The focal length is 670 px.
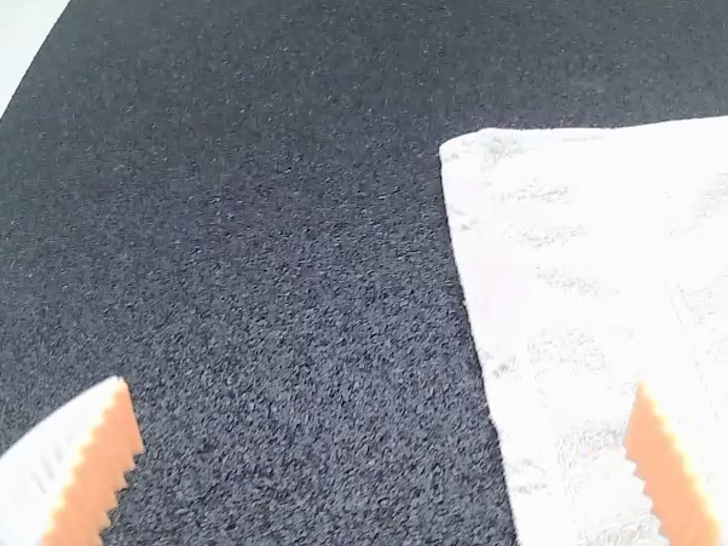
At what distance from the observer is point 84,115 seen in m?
0.386

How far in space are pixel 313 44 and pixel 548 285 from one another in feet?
0.750

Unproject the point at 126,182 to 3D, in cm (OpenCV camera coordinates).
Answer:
(-12.8, -4.9, 33.3)

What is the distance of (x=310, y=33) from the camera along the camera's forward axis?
15.88 inches

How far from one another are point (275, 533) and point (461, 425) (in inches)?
2.96

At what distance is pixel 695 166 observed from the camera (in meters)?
0.289

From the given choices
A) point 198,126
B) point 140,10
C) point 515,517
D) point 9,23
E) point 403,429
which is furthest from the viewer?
point 9,23

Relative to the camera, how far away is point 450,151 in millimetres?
305

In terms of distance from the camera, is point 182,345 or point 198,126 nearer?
point 182,345

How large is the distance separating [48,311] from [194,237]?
81mm

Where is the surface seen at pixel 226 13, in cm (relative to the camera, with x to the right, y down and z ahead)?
(-10.2, -18.9, 44.2)

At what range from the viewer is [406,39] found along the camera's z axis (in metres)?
0.384

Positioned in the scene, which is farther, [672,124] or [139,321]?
[672,124]

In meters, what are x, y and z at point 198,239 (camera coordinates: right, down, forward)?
(-0.076, -0.016, 0.298)

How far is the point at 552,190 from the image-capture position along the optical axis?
11.11 inches

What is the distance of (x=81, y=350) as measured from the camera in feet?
0.872

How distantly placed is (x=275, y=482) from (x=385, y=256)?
0.105m

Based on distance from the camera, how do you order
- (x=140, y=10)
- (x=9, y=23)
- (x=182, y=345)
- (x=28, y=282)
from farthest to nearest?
1. (x=9, y=23)
2. (x=140, y=10)
3. (x=28, y=282)
4. (x=182, y=345)

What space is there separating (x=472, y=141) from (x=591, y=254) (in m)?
0.081

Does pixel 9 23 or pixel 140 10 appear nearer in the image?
pixel 140 10

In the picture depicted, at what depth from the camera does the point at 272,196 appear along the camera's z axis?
0.309 meters

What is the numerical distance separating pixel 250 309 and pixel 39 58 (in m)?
0.358

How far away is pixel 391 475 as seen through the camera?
217 millimetres
